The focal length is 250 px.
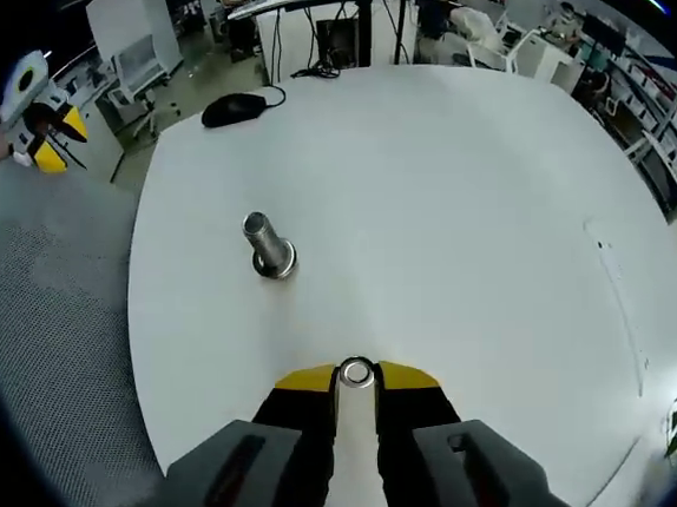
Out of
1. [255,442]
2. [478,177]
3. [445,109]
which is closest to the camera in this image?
[255,442]

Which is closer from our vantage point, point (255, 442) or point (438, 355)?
point (255, 442)

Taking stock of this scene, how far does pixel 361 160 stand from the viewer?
271mm

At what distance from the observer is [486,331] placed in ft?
0.590

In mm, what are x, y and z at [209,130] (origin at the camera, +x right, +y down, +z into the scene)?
(-216, -206, 337)

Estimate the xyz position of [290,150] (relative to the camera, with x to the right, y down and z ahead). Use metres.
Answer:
(-0.060, -0.129, 0.288)

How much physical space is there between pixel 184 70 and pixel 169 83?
0.430 metres

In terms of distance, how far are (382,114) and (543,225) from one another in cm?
26.2

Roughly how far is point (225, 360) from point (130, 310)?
0.148m

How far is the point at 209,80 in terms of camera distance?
2139 millimetres

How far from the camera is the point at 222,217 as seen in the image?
0.250m

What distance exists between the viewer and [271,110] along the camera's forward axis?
0.340 metres

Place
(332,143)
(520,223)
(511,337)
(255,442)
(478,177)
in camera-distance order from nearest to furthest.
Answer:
(255,442)
(511,337)
(520,223)
(478,177)
(332,143)

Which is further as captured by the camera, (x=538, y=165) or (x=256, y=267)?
(x=538, y=165)

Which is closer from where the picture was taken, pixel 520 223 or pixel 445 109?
pixel 520 223

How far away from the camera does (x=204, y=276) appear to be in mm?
220

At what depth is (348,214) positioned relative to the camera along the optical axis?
239mm

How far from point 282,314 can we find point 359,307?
64mm

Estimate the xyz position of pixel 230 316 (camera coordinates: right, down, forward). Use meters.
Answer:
(-0.096, 0.056, 0.202)

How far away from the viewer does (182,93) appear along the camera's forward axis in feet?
6.879

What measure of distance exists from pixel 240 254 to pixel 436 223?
0.638 ft

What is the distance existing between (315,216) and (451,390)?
0.201 m

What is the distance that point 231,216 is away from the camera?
0.250 m
